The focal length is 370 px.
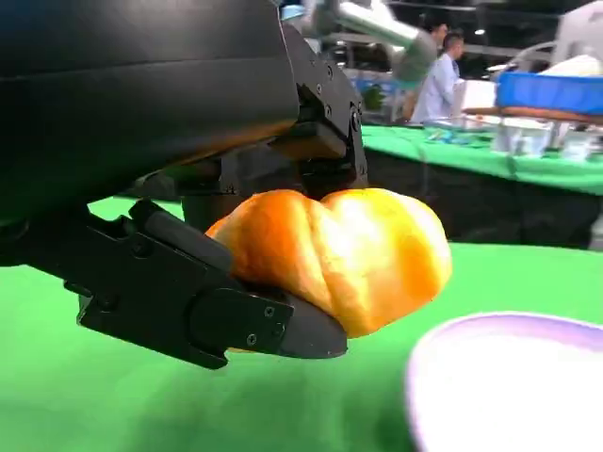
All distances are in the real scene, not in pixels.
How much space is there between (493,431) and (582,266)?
338 mm

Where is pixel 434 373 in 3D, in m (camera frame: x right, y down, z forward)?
(0.068, 0.078, 0.197)

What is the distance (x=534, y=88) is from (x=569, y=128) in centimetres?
11.7

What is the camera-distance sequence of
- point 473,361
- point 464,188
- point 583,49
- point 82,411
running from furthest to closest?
point 583,49
point 464,188
point 473,361
point 82,411

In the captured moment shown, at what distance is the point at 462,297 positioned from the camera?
329 millimetres

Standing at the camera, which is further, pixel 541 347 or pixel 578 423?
pixel 541 347

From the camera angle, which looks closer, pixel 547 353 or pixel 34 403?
pixel 34 403

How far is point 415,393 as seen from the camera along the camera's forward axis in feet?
0.56

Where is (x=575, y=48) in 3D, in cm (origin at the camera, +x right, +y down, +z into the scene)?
(91.5, -61.3, 125.0)

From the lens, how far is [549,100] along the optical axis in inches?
32.53

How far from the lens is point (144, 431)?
16.8cm

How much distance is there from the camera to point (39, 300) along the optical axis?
0.874 ft

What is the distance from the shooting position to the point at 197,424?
0.17 m

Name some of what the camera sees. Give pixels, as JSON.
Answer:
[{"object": "bread", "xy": [339, 255]}]

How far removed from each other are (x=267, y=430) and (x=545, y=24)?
167.86 inches

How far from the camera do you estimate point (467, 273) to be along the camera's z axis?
38.0 cm

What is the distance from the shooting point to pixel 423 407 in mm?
172

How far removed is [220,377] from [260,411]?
0.03 metres
